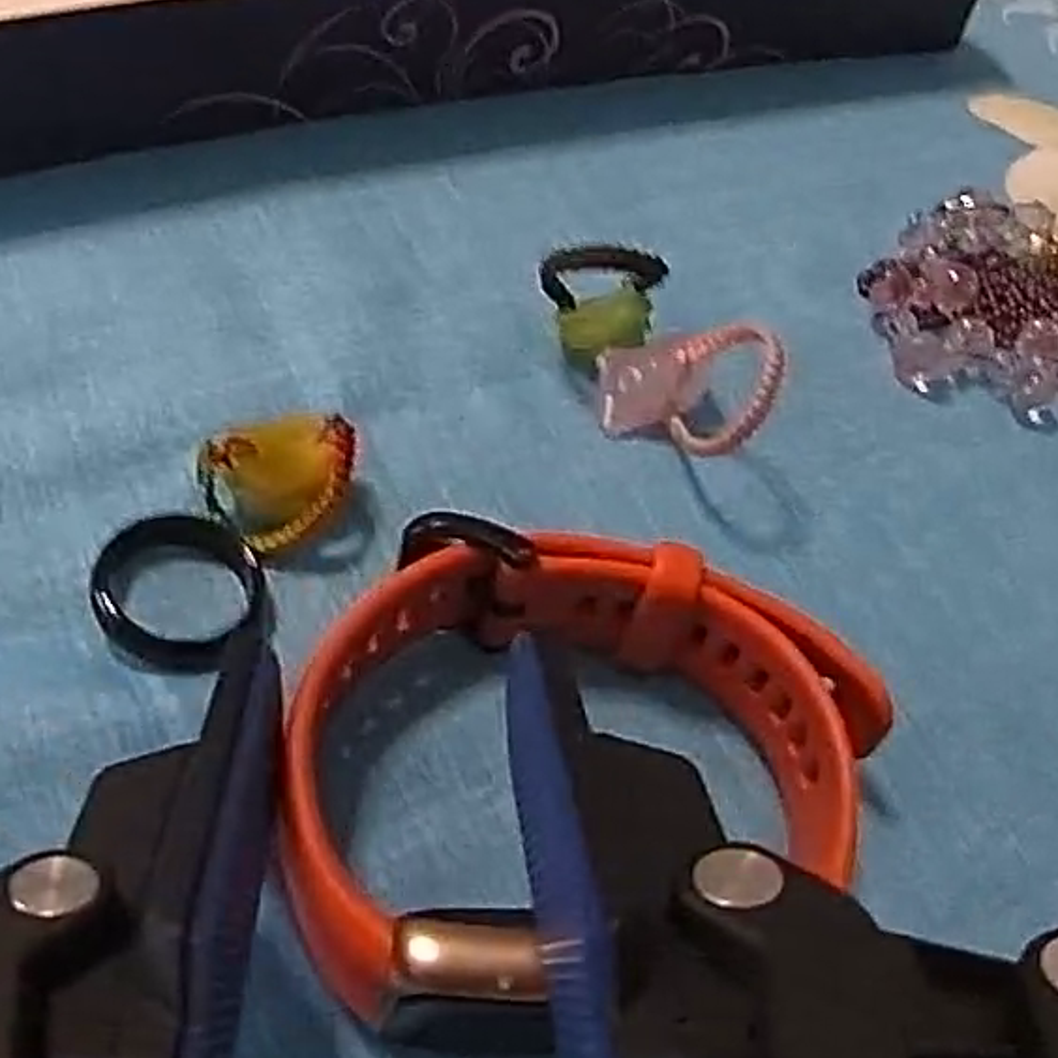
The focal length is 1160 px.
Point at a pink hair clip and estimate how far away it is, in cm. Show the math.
Position in the image: (651, 387)
Endpoints: (682, 336), (708, 457)
Span in pixels = √((708 − 682)² + (457 − 336)²) = 124 px
Real span ≈ 2.0 cm
Distance from the camera = focal length × real span / span in pixels = 1160 × 2.0 / 124 = 18.7 cm
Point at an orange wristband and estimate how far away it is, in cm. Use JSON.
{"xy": [651, 606], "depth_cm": 13.7}
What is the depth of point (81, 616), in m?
0.14
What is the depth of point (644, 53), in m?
0.24
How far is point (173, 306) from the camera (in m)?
0.18
